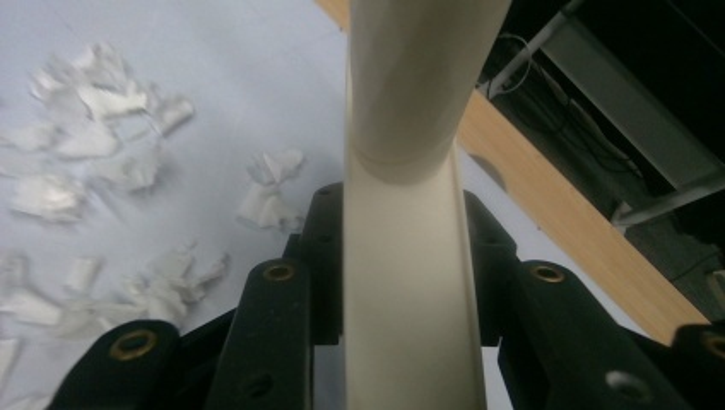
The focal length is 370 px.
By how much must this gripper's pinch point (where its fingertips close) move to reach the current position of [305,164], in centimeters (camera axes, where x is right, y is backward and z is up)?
(-4.0, -9.3, 3.1)

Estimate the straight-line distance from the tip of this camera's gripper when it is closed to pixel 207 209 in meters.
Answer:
0.101

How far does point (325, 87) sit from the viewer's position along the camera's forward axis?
0.237 m

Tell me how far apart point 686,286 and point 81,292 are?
203.5cm

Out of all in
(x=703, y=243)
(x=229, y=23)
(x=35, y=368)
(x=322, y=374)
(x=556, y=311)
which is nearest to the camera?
(x=556, y=311)

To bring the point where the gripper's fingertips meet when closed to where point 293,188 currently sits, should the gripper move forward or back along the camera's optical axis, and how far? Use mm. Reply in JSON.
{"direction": "forward", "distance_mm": 83}

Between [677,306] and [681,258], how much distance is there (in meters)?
1.714

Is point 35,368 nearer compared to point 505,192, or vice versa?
point 35,368

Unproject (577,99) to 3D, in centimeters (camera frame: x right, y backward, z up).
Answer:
(83.4, -142.1, 41.0)

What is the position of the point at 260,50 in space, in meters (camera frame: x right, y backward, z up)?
(-0.062, -0.229, 0.096)

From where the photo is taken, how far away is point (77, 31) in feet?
0.613

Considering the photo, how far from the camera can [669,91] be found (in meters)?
1.200

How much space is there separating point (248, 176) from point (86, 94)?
3.29 inches

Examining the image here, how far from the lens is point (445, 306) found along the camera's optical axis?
7.5cm

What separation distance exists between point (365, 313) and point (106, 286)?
12.2cm

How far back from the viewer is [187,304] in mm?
152

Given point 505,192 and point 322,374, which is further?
point 505,192

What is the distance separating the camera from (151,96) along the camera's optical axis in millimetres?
187

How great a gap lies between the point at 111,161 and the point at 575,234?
316 mm

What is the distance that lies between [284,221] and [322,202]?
91mm

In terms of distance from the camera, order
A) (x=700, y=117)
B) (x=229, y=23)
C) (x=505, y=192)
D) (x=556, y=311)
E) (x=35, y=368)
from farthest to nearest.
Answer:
(x=700, y=117)
(x=505, y=192)
(x=229, y=23)
(x=35, y=368)
(x=556, y=311)

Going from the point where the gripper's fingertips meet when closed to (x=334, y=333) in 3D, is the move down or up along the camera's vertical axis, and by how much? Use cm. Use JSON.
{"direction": "down", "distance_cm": 2.0}

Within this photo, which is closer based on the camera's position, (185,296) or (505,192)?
(185,296)

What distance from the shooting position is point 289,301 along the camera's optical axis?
6.5 centimetres

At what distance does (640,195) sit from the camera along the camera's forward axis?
5.141 feet

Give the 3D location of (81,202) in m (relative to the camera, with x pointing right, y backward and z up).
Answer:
(-0.116, -0.153, 0.002)

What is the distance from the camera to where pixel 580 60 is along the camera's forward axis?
1.292 m
